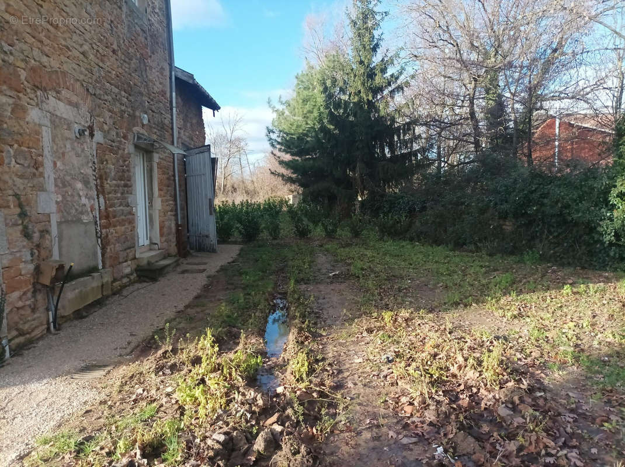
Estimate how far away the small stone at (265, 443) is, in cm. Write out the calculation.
Endpoints: (265, 428), (265, 455)
Actual size ≈ 17.2 cm
Apparent size = 455 − 428 = 27 px
Focal length ≈ 390 px
Depth = focal length × actual size ÷ apparent size = 390 × 17.2 ÷ 27 = 248.4 cm
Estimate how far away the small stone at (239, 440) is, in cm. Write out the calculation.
Endpoints: (238, 430), (238, 449)
Actual size ≈ 12.5 cm
Apparent size = 449 − 430 = 19 px
Depth = focal length × actual size ÷ apparent size = 390 × 12.5 ÷ 19 = 256.6 cm
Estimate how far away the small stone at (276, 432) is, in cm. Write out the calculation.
Endpoints: (282, 426), (276, 440)
Actual size ≈ 10.4 cm
Apparent size = √((282 − 276)² + (440 − 426)²) = 15 px
Depth = focal length × actual size ÷ apparent size = 390 × 10.4 ÷ 15 = 270.4 cm
